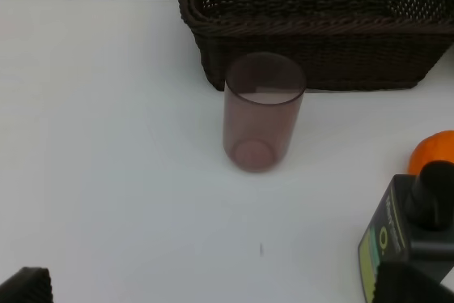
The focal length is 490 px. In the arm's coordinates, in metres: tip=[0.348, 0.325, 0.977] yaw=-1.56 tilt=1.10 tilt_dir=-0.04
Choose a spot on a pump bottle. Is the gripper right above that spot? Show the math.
Pump bottle: pixel (409, 237)
Going straight down, the gripper lands: below the picture
Gap right in the picture: about 0.141 m
Gap up in the picture: about 0.102 m
Picture right, in the arm's axes = (cos(yaw), sin(yaw)) = (cos(-1.56), sin(-1.56)) = (0.011, -1.000)
Picture up, in the arm's axes = (-sin(yaw), cos(yaw)) = (1.000, 0.011)
Move = gap right * picture right + gap up * picture up = 0.141 * (0.011, -1.000) + 0.102 * (1.000, 0.011) = (0.104, -0.140) m
New position = tip + move = (0.348, 0.325) + (0.104, -0.140) = (0.452, 0.185) m
Distance to move = sqrt(0.104^2 + (-0.140)^2) = 0.174 m
Lined up (within 0.02 m)? 0.174 >= 0.02, so no
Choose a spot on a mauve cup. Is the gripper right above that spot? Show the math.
Mauve cup: pixel (261, 113)
Going straight down, the gripper lands: below the picture
Gap right in the picture: about 0.065 m
Gap up in the picture: about 0.229 m
Picture right, in the arm's axes = (cos(yaw), sin(yaw)) = (cos(-1.56), sin(-1.56)) = (0.011, -1.000)
Picture up, in the arm's axes = (-sin(yaw), cos(yaw)) = (1.000, 0.011)
Move = gap right * picture right + gap up * picture up = 0.065 * (0.011, -1.000) + 0.229 * (1.000, 0.011) = (0.230, -0.062) m
New position = tip + move = (0.348, 0.325) + (0.230, -0.062) = (0.578, 0.263) m
Distance to move = sqrt(0.230^2 + (-0.062)^2) = 0.238 m
Lined up (within 0.02 m)? 0.238 >= 0.02, so no
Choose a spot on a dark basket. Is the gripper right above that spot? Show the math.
Dark basket: pixel (317, 20)
Going straight down, the gripper lands: below the picture
Gap right in the picture: about 0.125 m
Gap up in the picture: about 0.338 m
Picture right, in the arm's axes = (cos(yaw), sin(yaw)) = (cos(-1.56), sin(-1.56)) = (0.011, -1.000)
Picture up, in the arm's axes = (-sin(yaw), cos(yaw)) = (1.000, 0.011)
Move = gap right * picture right + gap up * picture up = 0.125 * (0.011, -1.000) + 0.338 * (1.000, 0.011) = (0.339, -0.121) m
New position = tip + move = (0.348, 0.325) + (0.339, -0.121) = (0.687, 0.204) m
Distance to move = sqrt(0.339^2 + (-0.121)^2) = 0.360 m
Lined up (within 0.02 m)? 0.360 >= 0.02, so no
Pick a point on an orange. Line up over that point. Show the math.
Orange: pixel (436, 153)
Going straight down, the gripper lands: below the picture
Gap right in the picture: about 0.224 m
Gap up in the picture: about 0.223 m
Picture right, in the arm's axes = (cos(yaw), sin(yaw)) = (cos(-1.56), sin(-1.56)) = (0.011, -1.000)
Picture up, in the arm's axes = (-sin(yaw), cos(yaw)) = (1.000, 0.011)
Move = gap right * picture right + gap up * picture up = 0.224 * (0.011, -1.000) + 0.223 * (1.000, 0.011) = (0.225, -0.222) m
New position = tip + move = (0.348, 0.325) + (0.225, -0.222) = (0.573, 0.103) m
Distance to move = sqrt(0.225^2 + (-0.222)^2) = 0.316 m
Lined up to begin with (within 0.02 m)? 0.316 >= 0.02, so no
